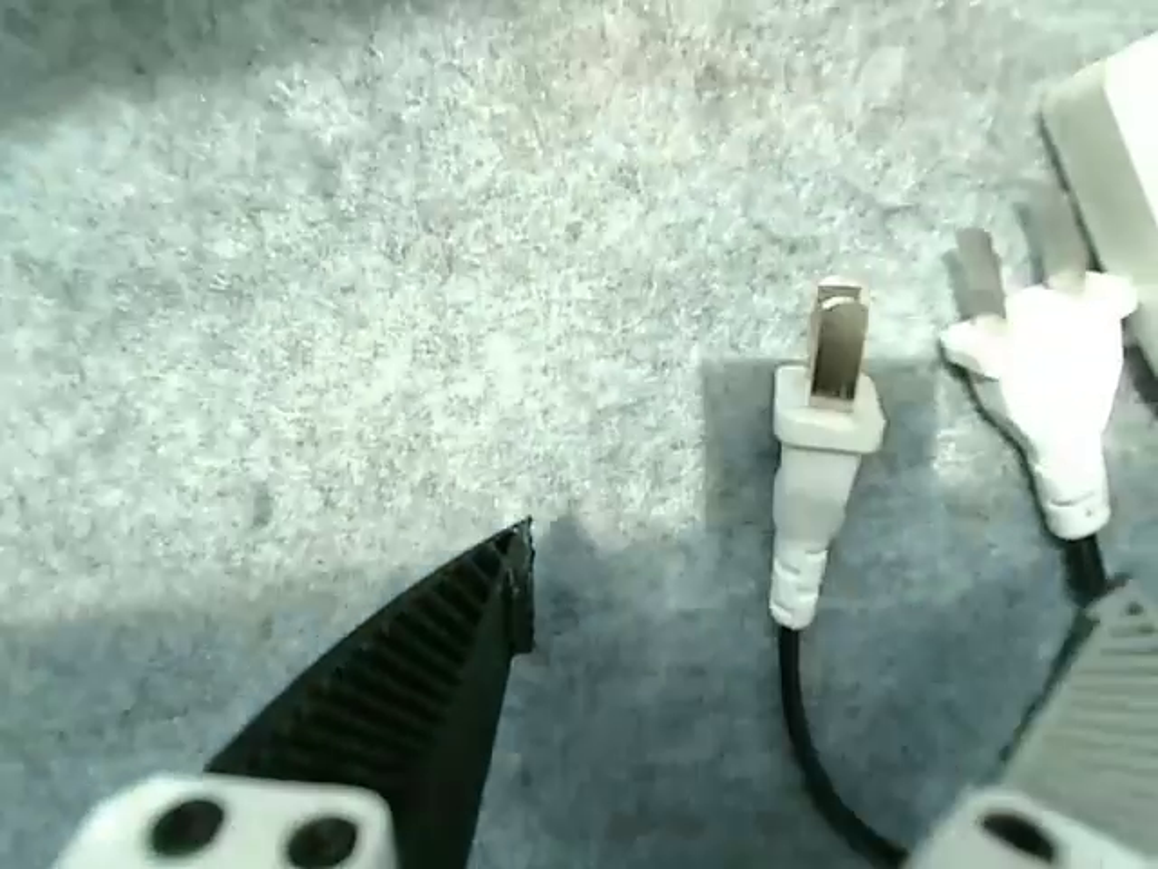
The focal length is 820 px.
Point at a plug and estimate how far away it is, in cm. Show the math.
Location: (825, 415)
Opposite edges: (825, 564), (831, 280)
Span in the image = √((831 − 825)² + (564 − 280)²) = 284 px
Real span ≈ 4.6 cm
Distance = focal length × real span / span in the image = 820 × 4.6 / 284 = 13.3 cm
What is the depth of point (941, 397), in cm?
12.4
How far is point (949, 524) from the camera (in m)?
0.13
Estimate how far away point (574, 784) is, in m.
0.15
